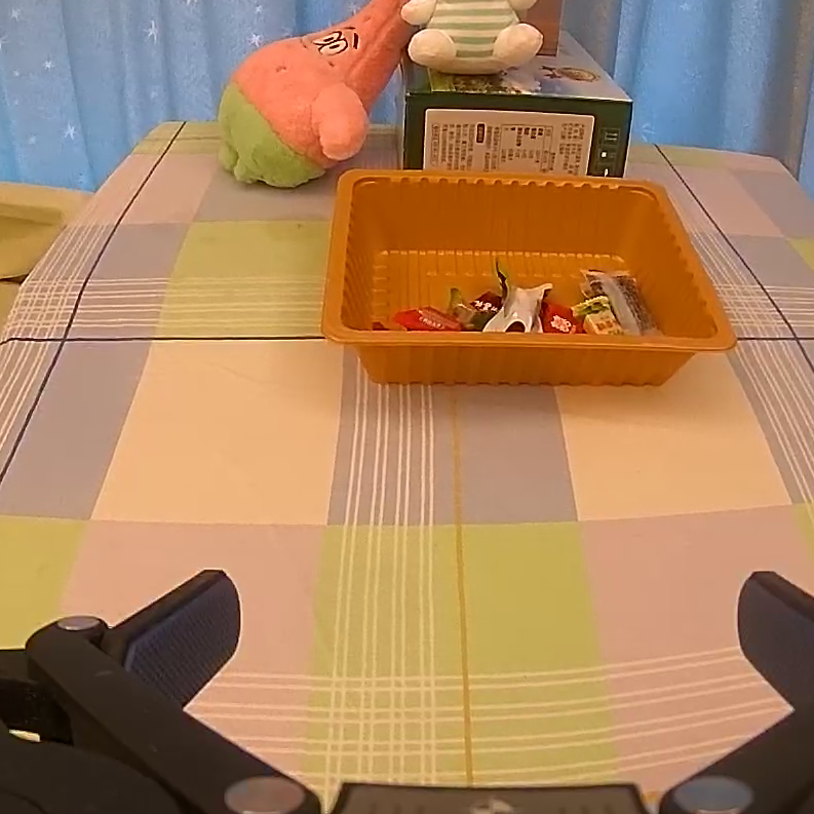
How much distance lies between the pink plush seen at [296, 106] and the orange tray seen at [416, 235], point to point?
(1) 0.188 meters
(2) 0.271 meters
(3) 0.567 meters
(4) 0.392 meters
1
Judging by the image, how wide do you think the orange tray is?
(1) 0.029 meters
(2) 0.130 meters
(3) 0.276 meters
(4) 0.061 meters
3
What's the distance to the orange tray from the camera position?
(1) 0.206 meters
(2) 0.642 meters
(3) 0.364 meters
(4) 0.117 meters
2
Camera distance of the green box?
(1) 2.918 meters
(2) 0.312 meters
(3) 1.385 meters
(4) 0.658 meters
4
